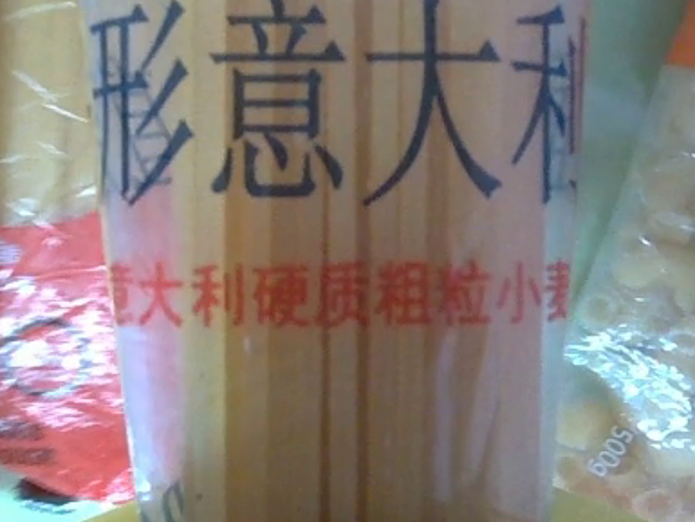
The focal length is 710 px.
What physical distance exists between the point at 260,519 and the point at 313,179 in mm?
27

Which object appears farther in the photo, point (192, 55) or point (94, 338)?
point (94, 338)

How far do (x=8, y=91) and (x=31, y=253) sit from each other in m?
0.038

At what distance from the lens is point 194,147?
5.5cm

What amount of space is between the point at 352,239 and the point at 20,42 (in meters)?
0.133

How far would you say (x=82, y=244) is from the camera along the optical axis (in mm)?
165

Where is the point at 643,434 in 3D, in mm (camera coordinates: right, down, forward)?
(68, 40, 163)

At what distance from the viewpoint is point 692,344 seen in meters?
0.158

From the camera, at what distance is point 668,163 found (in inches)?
6.27

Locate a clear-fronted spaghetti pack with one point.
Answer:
(338,244)

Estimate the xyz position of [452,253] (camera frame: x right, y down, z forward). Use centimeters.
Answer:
(0.8, -0.1, 5.7)

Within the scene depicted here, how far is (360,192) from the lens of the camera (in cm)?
5.6

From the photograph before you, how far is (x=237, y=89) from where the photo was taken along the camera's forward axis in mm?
54

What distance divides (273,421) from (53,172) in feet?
0.416

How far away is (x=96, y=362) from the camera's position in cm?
17.3

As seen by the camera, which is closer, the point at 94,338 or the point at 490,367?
the point at 490,367

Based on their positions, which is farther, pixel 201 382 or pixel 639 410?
pixel 639 410

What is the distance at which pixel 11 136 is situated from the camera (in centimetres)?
16.0
